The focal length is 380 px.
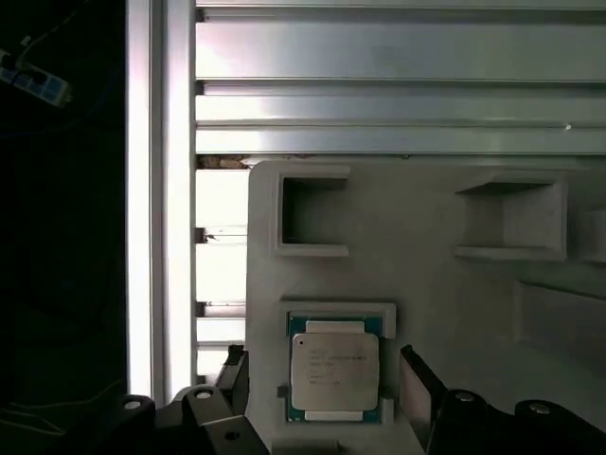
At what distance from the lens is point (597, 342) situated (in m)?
0.144

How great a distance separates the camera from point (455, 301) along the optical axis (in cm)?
19.6

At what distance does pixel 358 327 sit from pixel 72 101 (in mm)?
1120

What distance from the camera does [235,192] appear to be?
20.1 centimetres

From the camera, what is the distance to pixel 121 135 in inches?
39.68

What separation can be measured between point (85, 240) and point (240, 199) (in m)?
0.979

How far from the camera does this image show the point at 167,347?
202mm

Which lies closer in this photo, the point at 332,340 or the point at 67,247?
the point at 332,340

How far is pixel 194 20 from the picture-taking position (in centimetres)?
20.2

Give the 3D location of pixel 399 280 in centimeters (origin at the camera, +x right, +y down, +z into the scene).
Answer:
(5.1, 2.4, 19.6)

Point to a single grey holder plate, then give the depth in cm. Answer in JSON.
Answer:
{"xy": [426, 303], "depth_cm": 19.6}

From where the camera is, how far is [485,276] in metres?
0.196

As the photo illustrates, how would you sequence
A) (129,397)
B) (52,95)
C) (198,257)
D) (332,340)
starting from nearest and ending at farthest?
(129,397)
(332,340)
(198,257)
(52,95)

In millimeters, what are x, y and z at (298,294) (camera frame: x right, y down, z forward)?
(-1, 31, 196)

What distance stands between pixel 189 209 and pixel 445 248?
0.450 feet

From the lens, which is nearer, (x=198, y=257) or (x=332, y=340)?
(x=332, y=340)

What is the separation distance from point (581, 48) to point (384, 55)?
0.353ft

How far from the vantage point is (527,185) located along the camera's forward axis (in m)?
0.165
